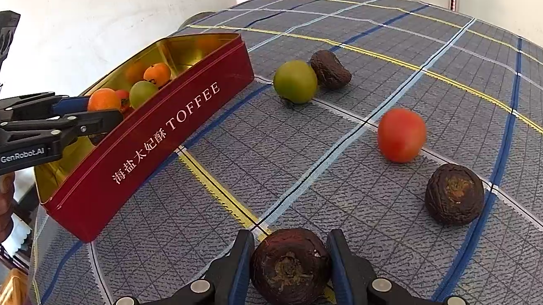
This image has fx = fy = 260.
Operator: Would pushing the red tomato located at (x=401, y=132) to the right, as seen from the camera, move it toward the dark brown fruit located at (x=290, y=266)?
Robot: no
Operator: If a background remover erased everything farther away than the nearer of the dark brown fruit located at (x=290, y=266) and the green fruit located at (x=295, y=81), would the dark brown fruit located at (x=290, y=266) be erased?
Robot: no
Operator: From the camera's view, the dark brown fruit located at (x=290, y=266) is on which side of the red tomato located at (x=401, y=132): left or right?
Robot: left
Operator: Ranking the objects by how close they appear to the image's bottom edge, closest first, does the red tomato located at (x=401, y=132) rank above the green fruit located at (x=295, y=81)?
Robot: yes
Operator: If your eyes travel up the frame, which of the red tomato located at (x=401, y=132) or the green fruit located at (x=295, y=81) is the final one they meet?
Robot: the green fruit
